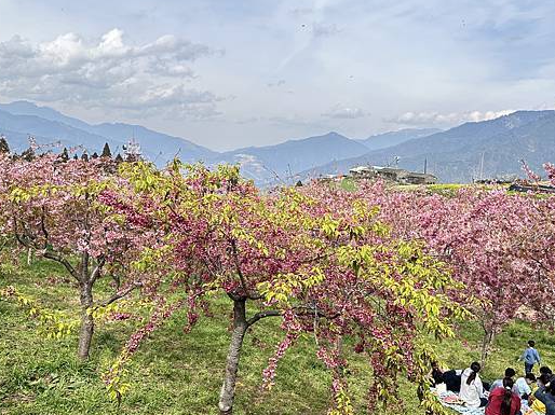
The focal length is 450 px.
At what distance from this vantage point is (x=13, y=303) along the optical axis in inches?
653

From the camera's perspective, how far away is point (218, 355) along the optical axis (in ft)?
49.4

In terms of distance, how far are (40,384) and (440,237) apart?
49.5 feet

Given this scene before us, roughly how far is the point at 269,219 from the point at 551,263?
1136 centimetres

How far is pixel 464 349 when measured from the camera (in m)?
19.7

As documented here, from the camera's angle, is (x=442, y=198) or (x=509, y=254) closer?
(x=509, y=254)

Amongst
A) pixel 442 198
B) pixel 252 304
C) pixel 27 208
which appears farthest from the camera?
pixel 442 198

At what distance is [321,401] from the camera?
42.7 ft

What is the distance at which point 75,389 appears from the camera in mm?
11511

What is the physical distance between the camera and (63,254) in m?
14.3

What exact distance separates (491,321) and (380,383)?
1066cm

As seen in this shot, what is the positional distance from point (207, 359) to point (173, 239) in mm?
7269

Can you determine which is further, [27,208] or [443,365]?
[27,208]

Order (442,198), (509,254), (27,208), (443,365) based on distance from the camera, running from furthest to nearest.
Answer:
1. (442,198)
2. (509,254)
3. (27,208)
4. (443,365)

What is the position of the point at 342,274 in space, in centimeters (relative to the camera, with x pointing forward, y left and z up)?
(797, -115, -117)

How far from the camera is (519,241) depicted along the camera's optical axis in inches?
584

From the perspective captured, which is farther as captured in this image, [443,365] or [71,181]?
[71,181]

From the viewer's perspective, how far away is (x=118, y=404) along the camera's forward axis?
10875 millimetres

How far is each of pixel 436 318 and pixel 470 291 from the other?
1096cm

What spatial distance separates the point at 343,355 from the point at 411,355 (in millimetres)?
10216

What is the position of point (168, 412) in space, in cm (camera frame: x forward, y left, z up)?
(1098, 257, -486)

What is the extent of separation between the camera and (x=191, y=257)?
351 inches

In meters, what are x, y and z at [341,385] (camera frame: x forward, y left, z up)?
(7.53, -1.06, -2.93)
